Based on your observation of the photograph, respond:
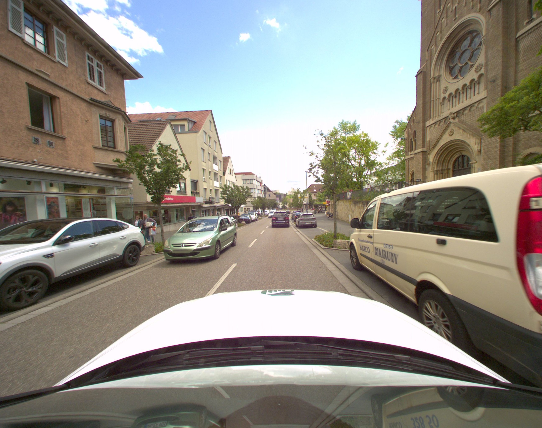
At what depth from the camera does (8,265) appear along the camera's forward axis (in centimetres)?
343

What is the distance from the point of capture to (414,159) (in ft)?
75.1

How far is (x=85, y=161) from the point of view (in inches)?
383

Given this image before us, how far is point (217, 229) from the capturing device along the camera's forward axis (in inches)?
304

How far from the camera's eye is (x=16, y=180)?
7.59 meters

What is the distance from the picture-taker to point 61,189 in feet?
29.8

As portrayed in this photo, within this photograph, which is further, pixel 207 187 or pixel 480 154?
pixel 207 187

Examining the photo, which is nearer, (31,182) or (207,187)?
(31,182)

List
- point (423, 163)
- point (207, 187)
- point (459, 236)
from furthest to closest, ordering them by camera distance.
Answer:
point (207, 187) > point (423, 163) > point (459, 236)

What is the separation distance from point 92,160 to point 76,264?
8.15 metres

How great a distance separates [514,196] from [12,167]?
39.4 ft

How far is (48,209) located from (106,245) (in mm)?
5376

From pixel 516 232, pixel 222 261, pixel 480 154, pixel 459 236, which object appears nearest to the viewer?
pixel 516 232

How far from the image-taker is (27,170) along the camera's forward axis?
7428 mm

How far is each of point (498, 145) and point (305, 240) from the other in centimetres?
1418

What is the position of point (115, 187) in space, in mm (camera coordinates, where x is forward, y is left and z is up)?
(11487, 9031, 1413)

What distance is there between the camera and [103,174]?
415 inches

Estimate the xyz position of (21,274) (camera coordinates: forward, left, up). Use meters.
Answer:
(3.61, 4.50, -1.08)

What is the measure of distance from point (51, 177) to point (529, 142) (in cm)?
2469

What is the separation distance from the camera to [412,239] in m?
2.53

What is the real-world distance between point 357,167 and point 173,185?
28.4 m

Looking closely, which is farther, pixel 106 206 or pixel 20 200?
pixel 106 206

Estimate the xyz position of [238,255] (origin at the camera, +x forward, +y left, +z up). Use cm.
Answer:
(741, 133, -153)
